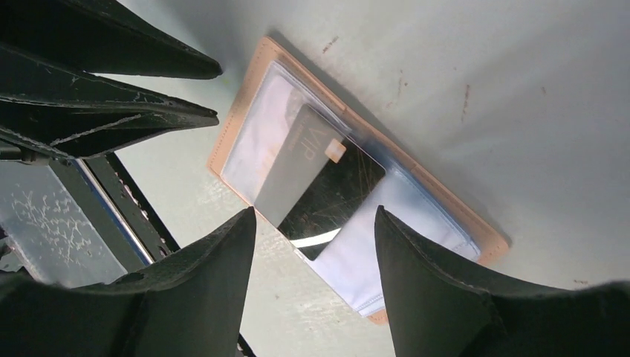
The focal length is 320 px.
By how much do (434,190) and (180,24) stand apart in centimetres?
17.5

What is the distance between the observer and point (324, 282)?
0.735ft

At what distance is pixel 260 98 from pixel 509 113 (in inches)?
4.72

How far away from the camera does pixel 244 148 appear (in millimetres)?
197

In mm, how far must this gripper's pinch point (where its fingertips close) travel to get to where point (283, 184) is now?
48

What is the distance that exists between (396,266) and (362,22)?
4.10 inches

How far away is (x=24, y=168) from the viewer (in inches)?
16.17

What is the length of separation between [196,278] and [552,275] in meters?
0.15

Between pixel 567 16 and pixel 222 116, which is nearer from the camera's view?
pixel 567 16

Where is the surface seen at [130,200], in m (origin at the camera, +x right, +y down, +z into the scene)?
(-0.183, 0.021, 0.310)

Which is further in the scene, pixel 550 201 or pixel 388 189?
pixel 388 189

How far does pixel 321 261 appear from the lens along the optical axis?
205 millimetres

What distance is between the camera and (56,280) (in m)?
0.56

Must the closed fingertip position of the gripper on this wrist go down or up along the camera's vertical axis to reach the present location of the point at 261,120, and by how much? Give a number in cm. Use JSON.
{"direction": "up", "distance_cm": 4.9}

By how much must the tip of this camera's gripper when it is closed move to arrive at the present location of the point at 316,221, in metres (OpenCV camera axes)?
(0.001, 0.008, 0.041)

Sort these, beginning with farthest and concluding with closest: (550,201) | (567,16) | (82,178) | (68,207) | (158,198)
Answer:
(68,207)
(82,178)
(158,198)
(550,201)
(567,16)

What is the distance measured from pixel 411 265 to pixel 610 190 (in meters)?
0.09

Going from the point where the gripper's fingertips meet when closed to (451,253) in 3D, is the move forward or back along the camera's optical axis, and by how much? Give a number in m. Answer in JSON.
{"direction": "back", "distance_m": 0.056}

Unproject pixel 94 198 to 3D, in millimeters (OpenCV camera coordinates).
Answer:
(-239, 21, 340)

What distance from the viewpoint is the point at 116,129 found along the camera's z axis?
0.561 feet

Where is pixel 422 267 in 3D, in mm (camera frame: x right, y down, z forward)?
(27, 23, 84)

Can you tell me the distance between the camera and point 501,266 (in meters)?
0.16

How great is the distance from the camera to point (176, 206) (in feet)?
0.91

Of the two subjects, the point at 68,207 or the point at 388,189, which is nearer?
the point at 388,189

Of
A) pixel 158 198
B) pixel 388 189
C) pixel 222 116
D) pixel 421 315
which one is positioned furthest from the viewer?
pixel 158 198

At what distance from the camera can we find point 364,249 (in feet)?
0.60

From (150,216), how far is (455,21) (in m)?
0.30
